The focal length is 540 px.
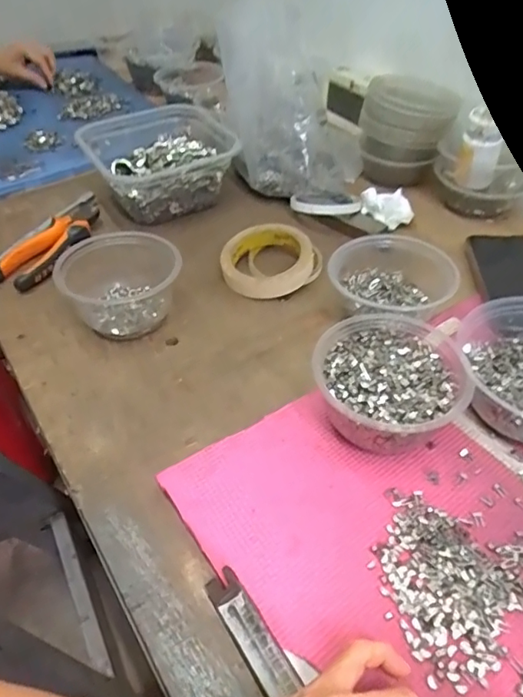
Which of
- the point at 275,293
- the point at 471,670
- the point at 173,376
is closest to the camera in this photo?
the point at 471,670

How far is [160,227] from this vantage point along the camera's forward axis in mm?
650

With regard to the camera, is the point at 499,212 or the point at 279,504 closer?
the point at 279,504

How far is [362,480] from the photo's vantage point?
0.401 metres

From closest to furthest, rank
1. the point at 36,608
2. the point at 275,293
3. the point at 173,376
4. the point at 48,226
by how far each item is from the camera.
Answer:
the point at 173,376 < the point at 275,293 < the point at 48,226 < the point at 36,608

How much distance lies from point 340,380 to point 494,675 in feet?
0.663

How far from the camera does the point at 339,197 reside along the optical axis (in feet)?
2.251

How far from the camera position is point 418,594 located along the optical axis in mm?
340

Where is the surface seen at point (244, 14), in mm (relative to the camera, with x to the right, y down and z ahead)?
(-20, -388, 623)

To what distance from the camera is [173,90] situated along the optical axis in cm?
91.0

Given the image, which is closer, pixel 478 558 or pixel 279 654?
pixel 279 654

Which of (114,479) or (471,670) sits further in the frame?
(114,479)

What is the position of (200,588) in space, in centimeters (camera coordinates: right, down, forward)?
(-4.1, 16.0, 35.9)

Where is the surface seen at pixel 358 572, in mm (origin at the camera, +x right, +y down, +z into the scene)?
(64, 147, 353)

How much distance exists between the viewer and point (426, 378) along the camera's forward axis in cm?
40.4

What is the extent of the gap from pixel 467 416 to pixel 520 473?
6.0 cm

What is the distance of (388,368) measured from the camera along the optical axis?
407 millimetres

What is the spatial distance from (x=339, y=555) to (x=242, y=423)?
0.134 m

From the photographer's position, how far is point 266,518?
38.3 centimetres

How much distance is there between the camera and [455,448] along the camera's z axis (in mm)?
419

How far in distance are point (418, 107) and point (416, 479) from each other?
1.628 ft

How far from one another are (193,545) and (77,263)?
30.2 cm

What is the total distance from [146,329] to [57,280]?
0.337 feet
